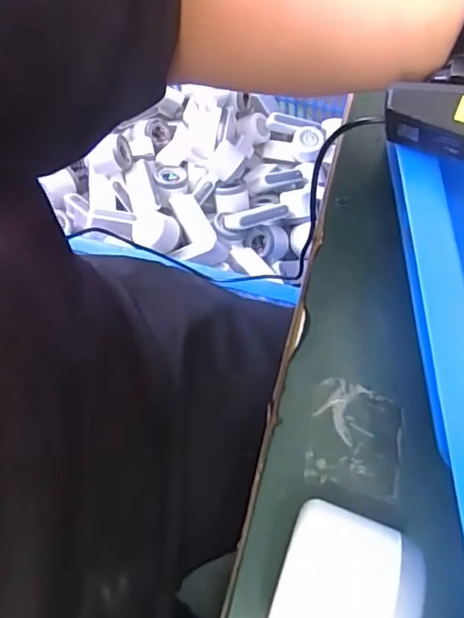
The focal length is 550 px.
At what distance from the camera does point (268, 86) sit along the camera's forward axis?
0.300 metres

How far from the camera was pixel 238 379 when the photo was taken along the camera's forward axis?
50.0 centimetres

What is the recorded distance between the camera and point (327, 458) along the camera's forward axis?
0.306 m

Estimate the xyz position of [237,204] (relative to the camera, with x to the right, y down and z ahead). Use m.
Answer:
(0.010, -0.180, 0.920)

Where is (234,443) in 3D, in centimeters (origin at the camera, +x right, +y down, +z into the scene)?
(0.4, 10.7, 50.7)

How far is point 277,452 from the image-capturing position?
1.017 ft

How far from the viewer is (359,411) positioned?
31.0cm

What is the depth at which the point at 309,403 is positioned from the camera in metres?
0.315

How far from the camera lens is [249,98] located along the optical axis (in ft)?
3.280

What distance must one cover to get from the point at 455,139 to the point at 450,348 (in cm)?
12.4

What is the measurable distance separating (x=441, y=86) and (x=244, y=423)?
35.0 centimetres

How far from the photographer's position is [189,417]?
1.661 ft

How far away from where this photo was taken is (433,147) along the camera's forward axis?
9.43 inches

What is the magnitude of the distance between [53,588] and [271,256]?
0.643 meters

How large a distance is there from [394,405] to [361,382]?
2.1cm

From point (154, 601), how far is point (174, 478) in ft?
0.257

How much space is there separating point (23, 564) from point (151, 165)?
72.0 cm

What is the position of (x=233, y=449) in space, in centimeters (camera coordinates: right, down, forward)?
(0.4, 11.2, 50.8)
